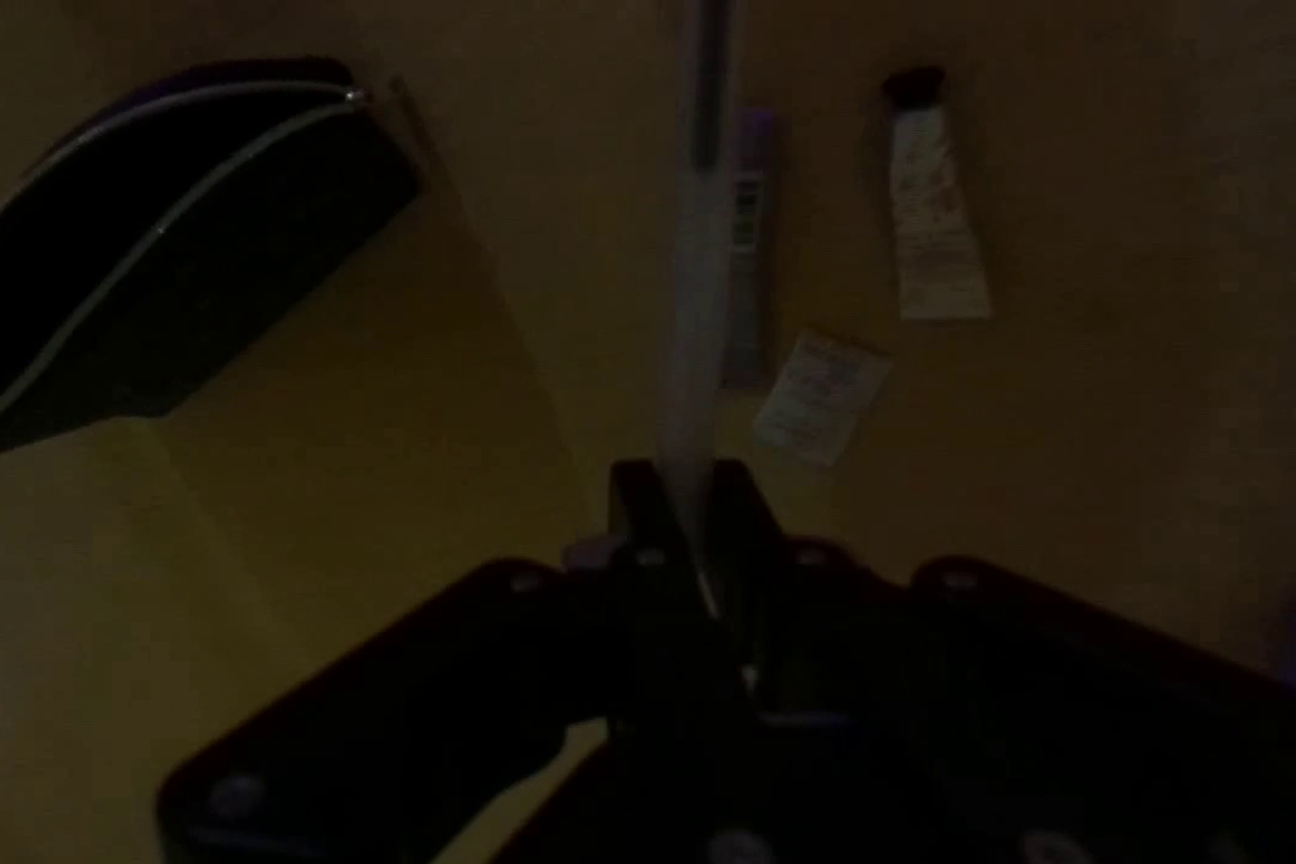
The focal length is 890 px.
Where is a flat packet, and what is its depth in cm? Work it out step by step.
Pixel: (821, 397)
Edges: (790, 456), (851, 341)
Apparent size = sqrt((851 - 790)^2 + (456 - 341)^2) = 130 px
Actual size ≈ 4.8 cm
Distance = focal length * actual size / apparent size = 890 * 4.8 / 130 = 32.9 cm
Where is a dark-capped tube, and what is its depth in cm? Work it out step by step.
Pixel: (940, 230)
Edges: (919, 66), (946, 319)
Apparent size = sqrt((946 - 919)^2 + (319 - 66)^2) = 254 px
Actual size ≈ 8.1 cm
Distance = focal length * actual size / apparent size = 890 * 8.1 / 254 = 28.4 cm
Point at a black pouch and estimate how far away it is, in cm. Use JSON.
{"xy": [266, 260], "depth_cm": 28.4}
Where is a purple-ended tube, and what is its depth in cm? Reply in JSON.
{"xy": [745, 284], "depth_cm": 29.7}
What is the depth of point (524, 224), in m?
0.321
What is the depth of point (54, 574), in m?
0.475
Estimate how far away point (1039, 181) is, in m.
0.271
